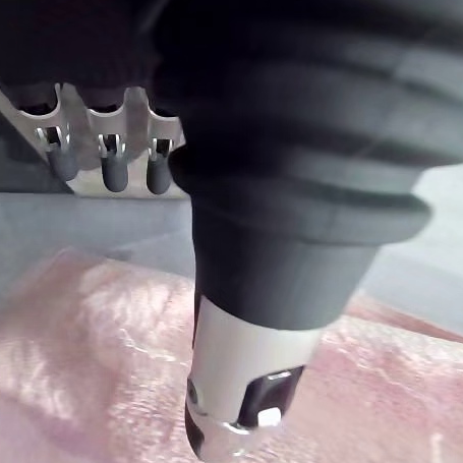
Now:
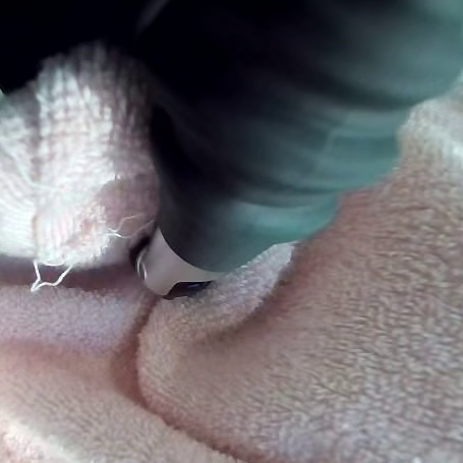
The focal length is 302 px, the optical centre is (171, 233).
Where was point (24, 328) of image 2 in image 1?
out of view
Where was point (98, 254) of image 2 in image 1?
out of view
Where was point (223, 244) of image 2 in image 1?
moved
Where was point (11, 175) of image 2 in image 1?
out of view
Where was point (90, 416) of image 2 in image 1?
out of view
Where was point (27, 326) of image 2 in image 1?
out of view
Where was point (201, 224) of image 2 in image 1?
moved
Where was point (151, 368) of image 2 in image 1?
out of view
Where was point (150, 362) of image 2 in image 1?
out of view
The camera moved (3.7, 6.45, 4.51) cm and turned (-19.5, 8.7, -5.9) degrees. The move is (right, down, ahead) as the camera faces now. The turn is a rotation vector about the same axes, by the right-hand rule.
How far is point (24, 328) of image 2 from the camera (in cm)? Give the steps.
Match in image 1: out of view, so can't triangulate
Depth by eye ~ 9.0 cm
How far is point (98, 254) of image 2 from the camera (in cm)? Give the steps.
Match in image 1: out of view, so can't triangulate
Depth by eye ~ 8.7 cm
